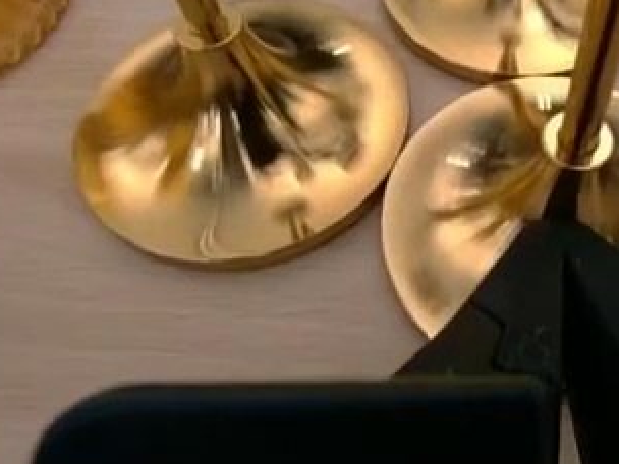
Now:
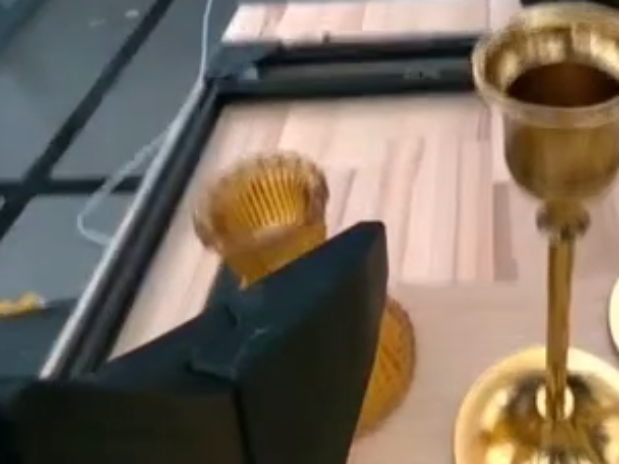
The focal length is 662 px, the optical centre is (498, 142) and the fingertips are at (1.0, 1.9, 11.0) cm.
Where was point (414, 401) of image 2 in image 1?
[48, 63]
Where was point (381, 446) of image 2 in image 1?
out of view
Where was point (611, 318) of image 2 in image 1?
out of view
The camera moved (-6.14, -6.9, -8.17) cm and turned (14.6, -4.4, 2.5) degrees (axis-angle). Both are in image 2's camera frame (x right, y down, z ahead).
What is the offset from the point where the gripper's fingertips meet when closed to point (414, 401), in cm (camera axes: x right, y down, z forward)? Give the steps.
Match in image 1: (48, 63)
Lens distortion: small
Without the rotation = (48, 63) rotated by (-14.6, 4.4, -2.5) degrees = (117, 250)
Parallax in x = 117 - 414 = -297 px
Pixels from centre = 117 - 498 = -381 px
Depth = (focal length * move right - pixels from centre * move ahead) / parallax = (662 * (-6.14) - (-381) * (-8.17)) / (-297) = (-4064.68 - 3112.77) / (-297) = -7177.45 / (-297) = 24.2 cm
Right of the camera = (x - centre x) * depth / focal length = (414 - 498) * 24.2 / 662 = -3.1 cm
Down from the camera = (y - centre y) * depth / focal length = (401 - 142) * 24.2 / 662 = 9.5 cm
From the fingertips = (right, down, depth) - fingertips = (-3.1, 9.5, 24.2) - (1.0, 1.9, 11.0) = (-4.1, 7.6, 13.2) cm
If I closed now, would that point be between the fingertips? no
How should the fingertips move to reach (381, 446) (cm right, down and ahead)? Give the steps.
Match in image 1: out of view, so can't triangulate
Depth ≈ 22.6 cm
Right of the camera = (x - centre x) * depth / focal length = (381 - 498) * 22.6 / 662 = -4.0 cm
Down from the camera = (y - centre y) * depth / focal length = (446 - 142) * 22.6 / 662 = 10.4 cm
From the fingertips = (right, down, depth) - fingertips = (-4.0, 10.4, 22.6) - (1.0, 1.9, 11.0) = (-5.0, 8.5, 11.6) cm
If I closed now, would that point be between the fingertips? no
